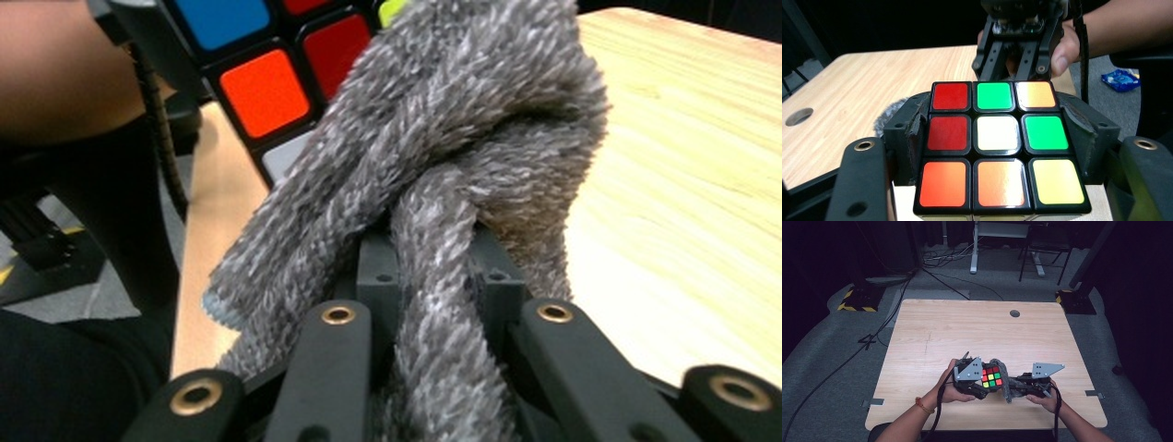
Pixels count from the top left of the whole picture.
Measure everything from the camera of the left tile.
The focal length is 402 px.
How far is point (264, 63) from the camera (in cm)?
13.2
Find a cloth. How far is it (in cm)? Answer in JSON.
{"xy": [443, 175], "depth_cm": 8.7}
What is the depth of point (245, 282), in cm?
9.4
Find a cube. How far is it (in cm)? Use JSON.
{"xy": [268, 63], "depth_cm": 13.3}
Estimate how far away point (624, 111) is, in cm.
34.3
